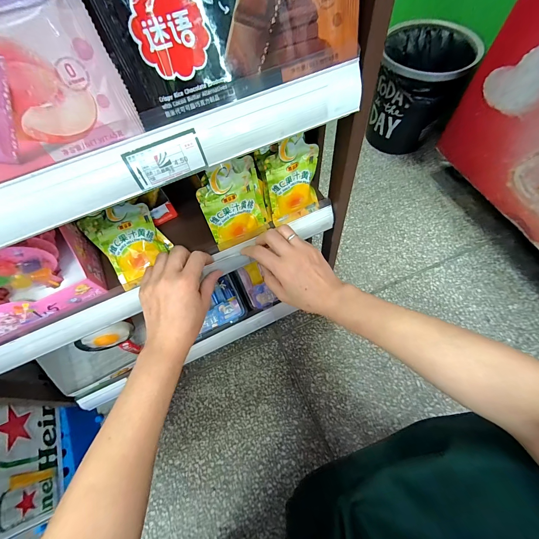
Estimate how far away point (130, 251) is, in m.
0.374
